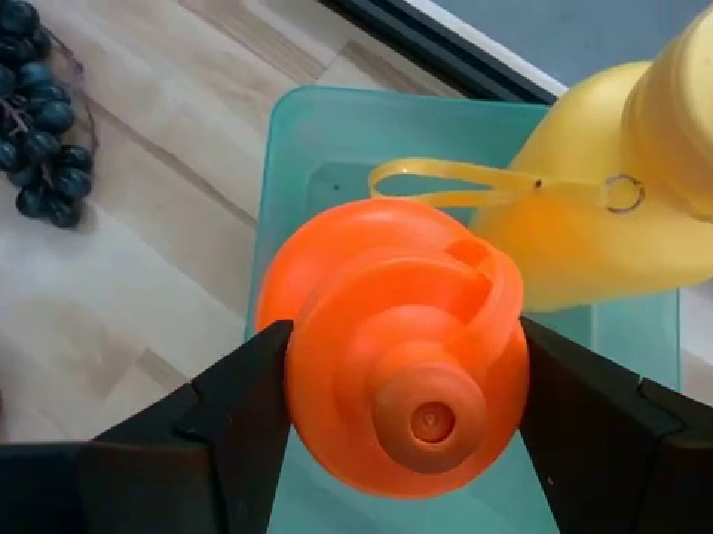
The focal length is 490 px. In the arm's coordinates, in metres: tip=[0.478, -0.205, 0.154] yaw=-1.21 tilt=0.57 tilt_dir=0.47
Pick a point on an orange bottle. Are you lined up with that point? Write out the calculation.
Orange bottle: pixel (397, 364)
Going straight down, the gripper lands at: (410, 349)
Offset right in the picture ≈ -0.003 m
Offset up in the picture ≈ -0.004 m
Picture right, in the arm's axes = (cos(yaw), sin(yaw)) = (cos(-1.21), sin(-1.21)) = (0.353, -0.936)
Picture up, in the arm's axes = (-sin(yaw), cos(yaw)) = (0.936, 0.353)
Move = offset right · picture right + offset up · picture up = -0.003 · (0.353, -0.936) + (-0.004) · (0.936, 0.353) = (-0.005, 0.001) m
Goal = tip + move = (0.478, -0.205) + (-0.005, 0.001) = (0.473, -0.204) m
Length of the move = √((-0.005)² + 0.001²) = 0.005 m
Lined up (within 0.02 m)? 0.005 < 0.02, so yes
